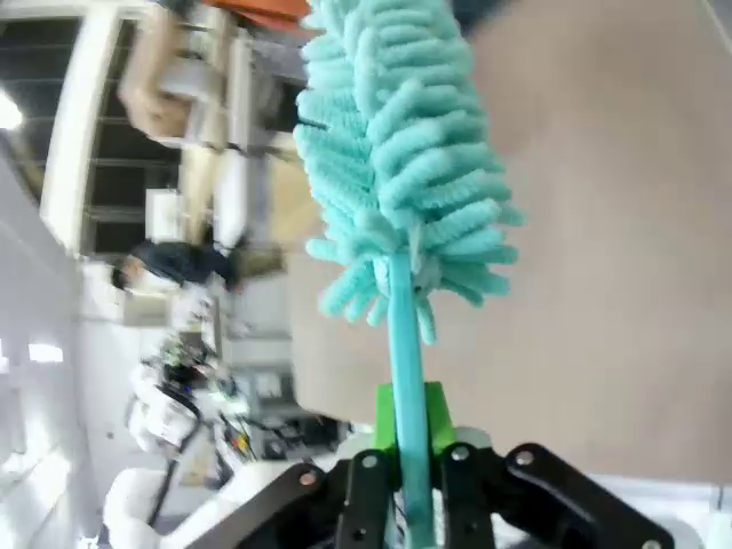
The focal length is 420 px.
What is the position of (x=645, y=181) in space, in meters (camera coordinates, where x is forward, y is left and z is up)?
(0.339, -0.289, 0.106)

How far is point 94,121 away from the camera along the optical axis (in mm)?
4309

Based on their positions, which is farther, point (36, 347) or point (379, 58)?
point (36, 347)

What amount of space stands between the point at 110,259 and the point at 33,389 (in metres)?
2.355

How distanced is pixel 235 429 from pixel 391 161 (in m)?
2.507

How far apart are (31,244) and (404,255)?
412.8 cm

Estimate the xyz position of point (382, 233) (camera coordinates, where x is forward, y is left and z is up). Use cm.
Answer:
(13.8, -0.8, 1.8)

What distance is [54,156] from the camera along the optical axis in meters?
4.038

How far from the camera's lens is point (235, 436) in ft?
7.725

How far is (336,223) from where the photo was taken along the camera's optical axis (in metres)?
0.154

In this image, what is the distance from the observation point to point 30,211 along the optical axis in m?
2.870

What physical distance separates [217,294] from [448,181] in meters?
2.262

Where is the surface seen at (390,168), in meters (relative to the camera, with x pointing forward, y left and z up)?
(0.144, -0.012, 0.042)

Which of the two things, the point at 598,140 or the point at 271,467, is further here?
the point at 271,467

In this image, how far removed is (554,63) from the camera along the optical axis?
41.4cm

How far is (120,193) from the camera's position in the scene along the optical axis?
4.747 m

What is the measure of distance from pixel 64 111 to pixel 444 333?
18.483ft

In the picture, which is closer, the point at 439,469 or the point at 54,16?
the point at 439,469

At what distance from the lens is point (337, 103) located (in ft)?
0.514

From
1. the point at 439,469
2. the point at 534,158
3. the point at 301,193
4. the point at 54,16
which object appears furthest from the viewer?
the point at 54,16

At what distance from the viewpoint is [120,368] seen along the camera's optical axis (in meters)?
4.944

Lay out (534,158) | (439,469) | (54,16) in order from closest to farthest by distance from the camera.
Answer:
1. (439,469)
2. (534,158)
3. (54,16)

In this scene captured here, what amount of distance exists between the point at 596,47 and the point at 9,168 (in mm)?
3541
